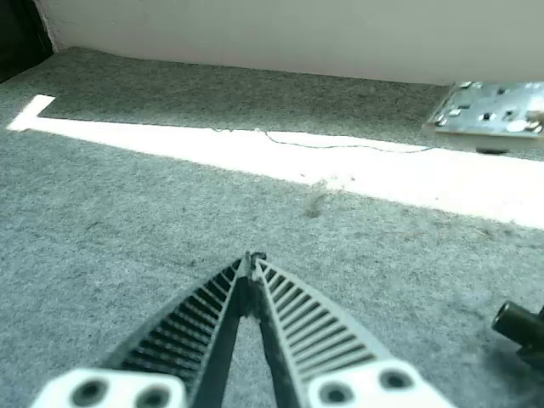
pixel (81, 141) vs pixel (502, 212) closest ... pixel (502, 212)
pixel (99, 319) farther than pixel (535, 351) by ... 4.7 centimeters
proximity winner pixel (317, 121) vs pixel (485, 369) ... pixel (485, 369)
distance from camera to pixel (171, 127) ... 38.4 centimeters
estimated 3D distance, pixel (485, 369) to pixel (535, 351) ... 2.6 centimeters
